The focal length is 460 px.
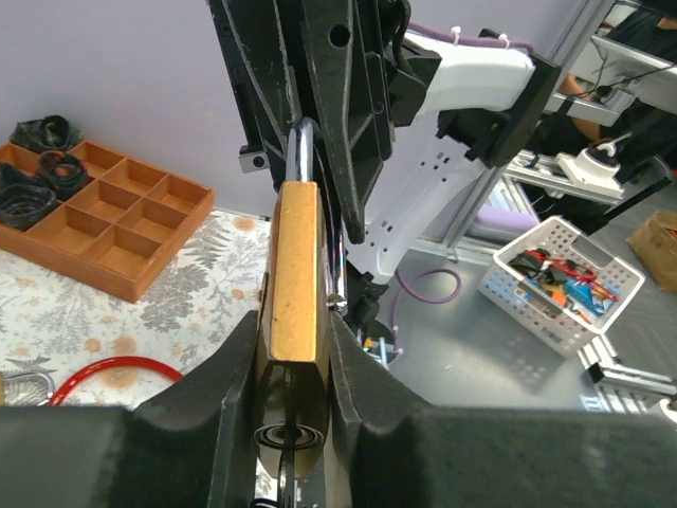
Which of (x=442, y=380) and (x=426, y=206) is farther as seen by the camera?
(x=442, y=380)

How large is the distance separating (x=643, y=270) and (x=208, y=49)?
3.053m

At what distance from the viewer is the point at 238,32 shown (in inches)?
7.03

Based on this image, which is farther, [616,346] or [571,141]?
[616,346]

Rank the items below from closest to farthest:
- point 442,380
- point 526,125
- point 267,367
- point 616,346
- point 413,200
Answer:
point 267,367, point 526,125, point 413,200, point 442,380, point 616,346

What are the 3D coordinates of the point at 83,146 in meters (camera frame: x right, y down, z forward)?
(-0.460, -0.193, 0.779)

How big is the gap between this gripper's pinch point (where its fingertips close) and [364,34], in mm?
137

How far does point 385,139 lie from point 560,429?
0.200 meters

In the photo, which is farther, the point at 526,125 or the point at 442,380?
the point at 442,380

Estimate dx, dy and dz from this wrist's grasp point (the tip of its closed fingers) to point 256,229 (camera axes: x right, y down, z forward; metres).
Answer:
(-0.137, -0.066, 0.681)

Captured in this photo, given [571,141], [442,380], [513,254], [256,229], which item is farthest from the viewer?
[571,141]

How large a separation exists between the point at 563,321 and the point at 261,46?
0.765 m

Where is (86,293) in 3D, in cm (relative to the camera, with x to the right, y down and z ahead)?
(-35.7, 5.6, 61.1)

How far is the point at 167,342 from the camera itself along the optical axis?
59.7cm

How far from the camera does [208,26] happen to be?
69.7 centimetres

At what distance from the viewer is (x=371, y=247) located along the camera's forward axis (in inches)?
22.96

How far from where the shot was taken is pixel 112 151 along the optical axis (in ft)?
2.580

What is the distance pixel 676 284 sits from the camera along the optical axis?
2.798 metres

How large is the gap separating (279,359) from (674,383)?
0.974 metres

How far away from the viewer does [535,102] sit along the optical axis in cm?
49.1

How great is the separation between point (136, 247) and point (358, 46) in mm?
583

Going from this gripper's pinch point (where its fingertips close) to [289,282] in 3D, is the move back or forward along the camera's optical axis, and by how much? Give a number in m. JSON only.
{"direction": "back", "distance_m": 0.052}

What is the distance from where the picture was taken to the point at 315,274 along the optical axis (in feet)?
0.323

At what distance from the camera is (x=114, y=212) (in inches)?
28.95

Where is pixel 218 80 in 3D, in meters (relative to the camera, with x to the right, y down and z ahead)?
(-0.204, -0.292, 0.753)

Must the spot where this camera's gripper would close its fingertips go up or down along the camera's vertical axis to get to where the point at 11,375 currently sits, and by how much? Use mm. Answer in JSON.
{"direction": "down", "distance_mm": 122}

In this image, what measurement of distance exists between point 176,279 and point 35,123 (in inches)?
15.29
